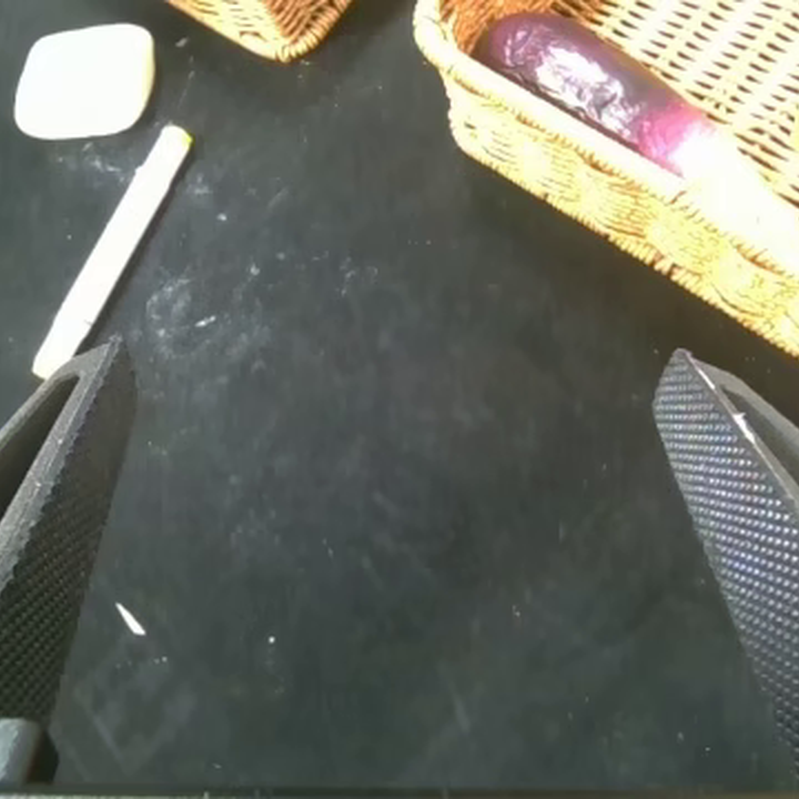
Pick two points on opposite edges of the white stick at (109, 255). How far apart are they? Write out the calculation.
Physical size ~ 15.6 cm
Edge pixels: (42, 378), (180, 130)
Size in the image = sqrt((180 - 42)**2 + (378 - 130)**2) = 284 px
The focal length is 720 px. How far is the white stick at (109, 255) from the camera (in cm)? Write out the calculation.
Depth = focal length * physical size / size in the image = 720 * 15.6 / 284 = 39.5 cm
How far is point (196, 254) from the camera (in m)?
0.38
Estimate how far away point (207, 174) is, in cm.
39.2
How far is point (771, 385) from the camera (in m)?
0.27
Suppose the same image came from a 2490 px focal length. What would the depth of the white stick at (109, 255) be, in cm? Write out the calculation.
Depth = focal length * physical size / size in the image = 2490 * 15.6 / 284 = 136.8 cm
